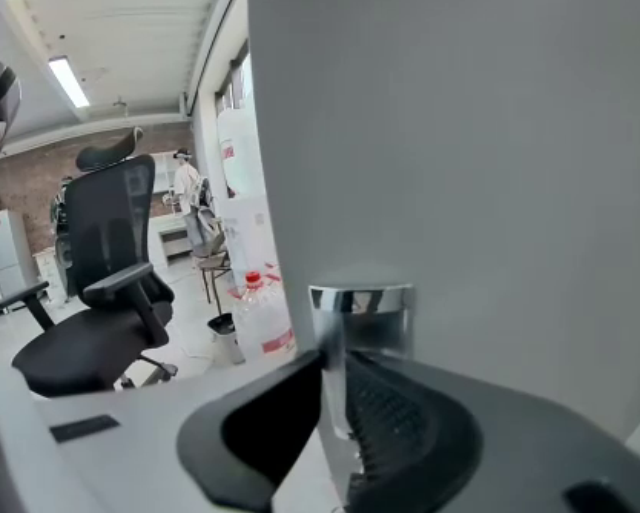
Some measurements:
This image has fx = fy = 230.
Where along the depth axis is the chrome handle, counting from the camera (m)? Reply in plain English. Answer absent if you can't see it.
0.10 meters from the camera.
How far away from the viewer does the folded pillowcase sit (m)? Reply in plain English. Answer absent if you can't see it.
absent
Any idea how far the spot at <415, 321> is from the spot at <194, 291> (m)? Reply in plain English.
Approximately 2.85 meters.
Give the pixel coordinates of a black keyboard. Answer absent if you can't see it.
absent
